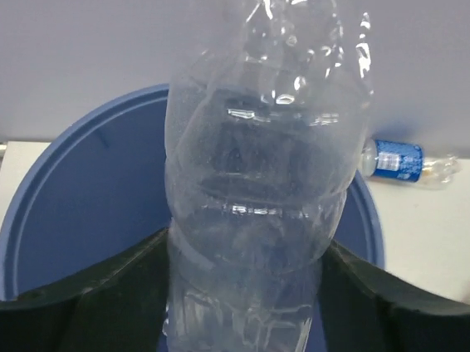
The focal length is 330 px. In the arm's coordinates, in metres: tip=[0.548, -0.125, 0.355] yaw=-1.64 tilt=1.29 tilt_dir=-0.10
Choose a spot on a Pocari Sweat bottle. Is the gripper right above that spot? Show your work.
Pocari Sweat bottle: at (266, 120)
Where the gripper would land: (243, 237)
Error right in the image ≈ 0.007 m
Error up in the image ≈ 0.049 m
Image right, in the arm's axes = (cos(yaw), sin(yaw)) = (cos(-1.64), sin(-1.64)) = (-0.069, -0.998)
Image up, in the arm's axes = (-sin(yaw), cos(yaw)) = (0.998, -0.069)
Move = error right × image right + error up × image up = 0.007 × (-0.069, -0.998) + 0.049 × (0.998, -0.069) = (0.048, -0.010) m
Goal = tip + move = (0.548, -0.125) + (0.048, -0.010) = (0.596, -0.135) m
Length of the move = √(0.048² + (-0.010)²) = 0.049 m
Lined up (within 0.02 m)? 0.049 ≥ 0.02, so no
